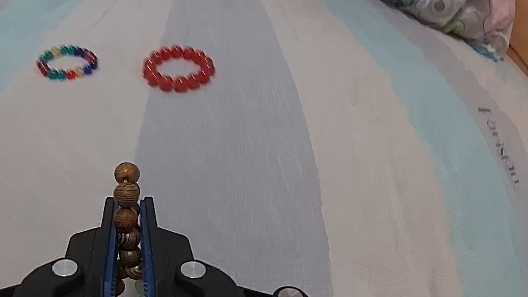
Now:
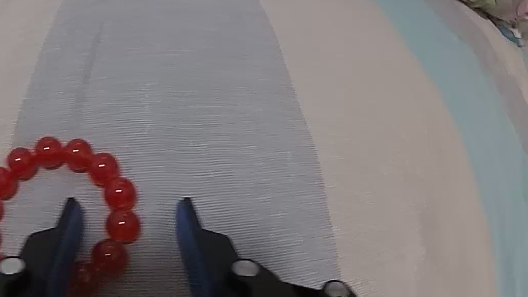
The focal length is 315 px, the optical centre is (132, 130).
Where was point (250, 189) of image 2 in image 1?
[257, 70]
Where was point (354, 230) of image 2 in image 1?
[306, 89]
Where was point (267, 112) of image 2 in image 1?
[265, 52]
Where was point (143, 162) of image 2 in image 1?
[214, 59]
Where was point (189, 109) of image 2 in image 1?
[232, 47]
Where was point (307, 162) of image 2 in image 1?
[282, 67]
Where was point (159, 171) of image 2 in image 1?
[221, 61]
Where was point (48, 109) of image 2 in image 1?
[173, 42]
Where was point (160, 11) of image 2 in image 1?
[219, 18]
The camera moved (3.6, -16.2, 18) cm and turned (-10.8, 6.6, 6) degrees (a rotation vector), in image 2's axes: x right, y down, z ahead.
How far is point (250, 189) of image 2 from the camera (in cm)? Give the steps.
Match in image 1: (257, 70)
Lens distortion: too large to triangulate
Depth: about 12.9 cm
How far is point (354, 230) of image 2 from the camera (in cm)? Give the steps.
Match in image 1: (306, 89)
Lens distortion: too large to triangulate
Depth: about 11.4 cm
